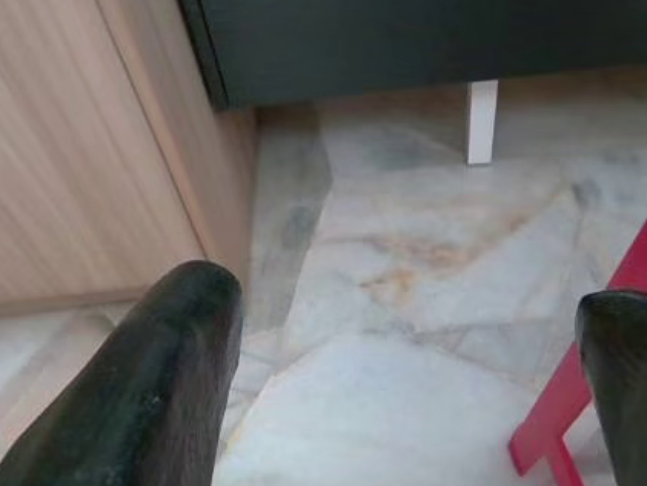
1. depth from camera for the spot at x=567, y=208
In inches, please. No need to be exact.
35
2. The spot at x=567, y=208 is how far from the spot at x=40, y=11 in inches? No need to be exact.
28
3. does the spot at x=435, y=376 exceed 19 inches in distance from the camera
yes
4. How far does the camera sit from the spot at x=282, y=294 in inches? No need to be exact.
34
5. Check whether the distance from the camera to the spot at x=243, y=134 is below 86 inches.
yes
